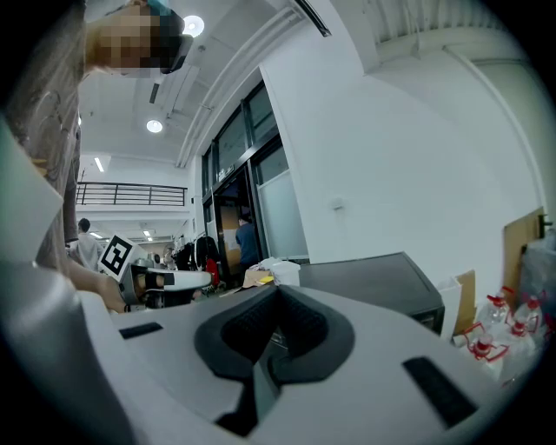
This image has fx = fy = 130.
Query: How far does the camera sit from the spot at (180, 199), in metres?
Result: The depth is 4.307 m.
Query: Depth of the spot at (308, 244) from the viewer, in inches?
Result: The depth is 49.1 in.
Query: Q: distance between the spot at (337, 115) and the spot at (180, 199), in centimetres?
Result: Estimated: 545.4 cm.
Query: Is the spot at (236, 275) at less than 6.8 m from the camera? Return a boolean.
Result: true
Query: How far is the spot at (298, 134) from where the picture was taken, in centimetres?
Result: Roughly 127.4 cm.
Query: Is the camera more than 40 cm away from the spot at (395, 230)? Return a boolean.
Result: true
